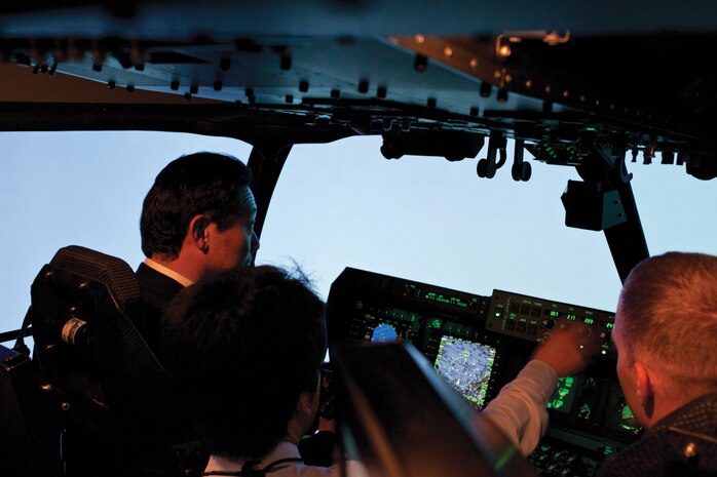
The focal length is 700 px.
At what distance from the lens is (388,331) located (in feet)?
7.79

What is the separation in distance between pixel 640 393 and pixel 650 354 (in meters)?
0.09

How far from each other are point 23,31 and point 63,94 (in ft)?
6.83

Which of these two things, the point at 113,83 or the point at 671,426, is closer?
the point at 671,426

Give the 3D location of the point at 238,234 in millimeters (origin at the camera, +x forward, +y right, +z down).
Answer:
(2037, -349, -12)

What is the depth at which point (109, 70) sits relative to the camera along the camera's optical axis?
4.22 feet

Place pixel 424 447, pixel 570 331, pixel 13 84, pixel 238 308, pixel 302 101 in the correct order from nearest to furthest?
pixel 424 447, pixel 238 308, pixel 302 101, pixel 570 331, pixel 13 84

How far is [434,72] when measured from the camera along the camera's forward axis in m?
0.91

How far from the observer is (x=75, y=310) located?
161cm

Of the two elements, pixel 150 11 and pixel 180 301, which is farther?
pixel 180 301

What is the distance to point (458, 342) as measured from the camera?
7.45 feet

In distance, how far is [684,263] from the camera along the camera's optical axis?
1116 millimetres

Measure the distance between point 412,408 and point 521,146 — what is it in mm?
1448

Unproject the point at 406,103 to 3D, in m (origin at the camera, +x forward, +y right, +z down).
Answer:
(1.31, 0.09, -0.25)

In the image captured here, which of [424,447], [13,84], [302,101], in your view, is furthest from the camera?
[13,84]

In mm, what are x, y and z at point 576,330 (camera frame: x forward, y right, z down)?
(1971, 616, 261)

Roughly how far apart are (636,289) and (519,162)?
0.91 m

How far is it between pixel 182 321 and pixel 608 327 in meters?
1.25

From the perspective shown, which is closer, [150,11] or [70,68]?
[150,11]

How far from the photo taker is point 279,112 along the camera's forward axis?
2049 mm

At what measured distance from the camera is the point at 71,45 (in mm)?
880

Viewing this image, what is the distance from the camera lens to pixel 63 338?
5.23ft

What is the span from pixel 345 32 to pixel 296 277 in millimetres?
636
